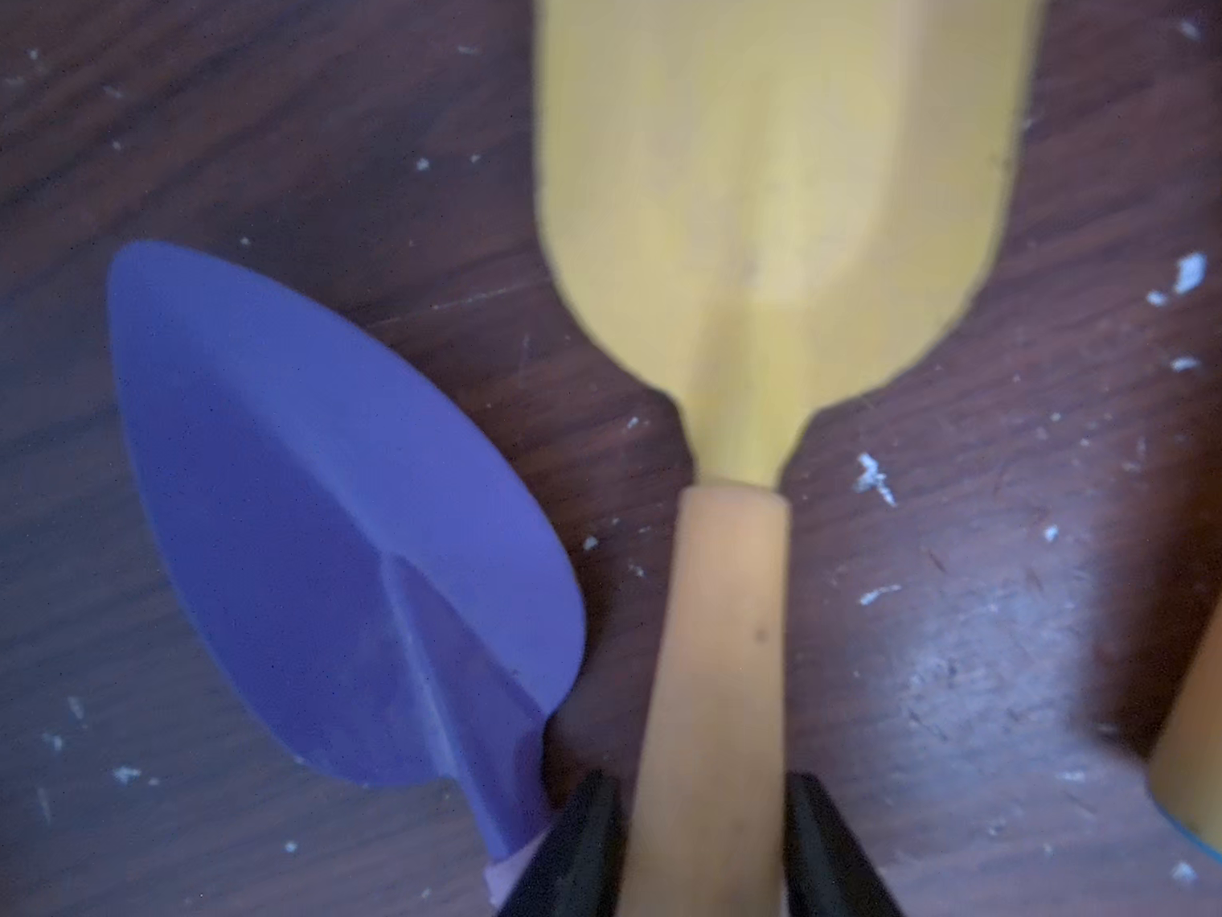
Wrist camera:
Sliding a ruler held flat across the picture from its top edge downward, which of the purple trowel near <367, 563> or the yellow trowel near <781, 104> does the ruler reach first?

The yellow trowel

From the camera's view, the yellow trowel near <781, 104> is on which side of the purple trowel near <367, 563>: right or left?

Right

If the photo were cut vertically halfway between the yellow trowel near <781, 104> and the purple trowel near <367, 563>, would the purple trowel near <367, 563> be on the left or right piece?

Left

